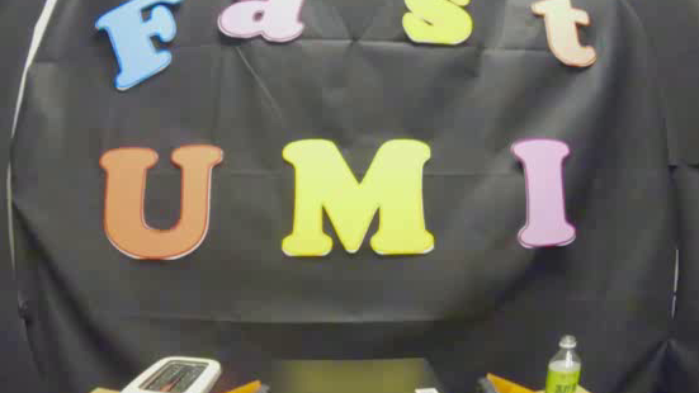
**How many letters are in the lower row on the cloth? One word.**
Three

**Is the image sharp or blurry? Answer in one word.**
Blurry

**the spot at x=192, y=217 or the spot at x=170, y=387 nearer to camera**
the spot at x=170, y=387

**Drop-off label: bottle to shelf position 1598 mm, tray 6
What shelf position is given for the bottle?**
The bottle's shelf position is 1598 mm.

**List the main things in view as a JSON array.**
["black cloth backdrop", "colourful letters", "bottle", "white device with a dark face"]

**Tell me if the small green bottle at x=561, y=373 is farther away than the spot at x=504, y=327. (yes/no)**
no

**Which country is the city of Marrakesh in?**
Morocco

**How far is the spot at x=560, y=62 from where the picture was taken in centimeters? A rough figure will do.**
Around 101 cm.

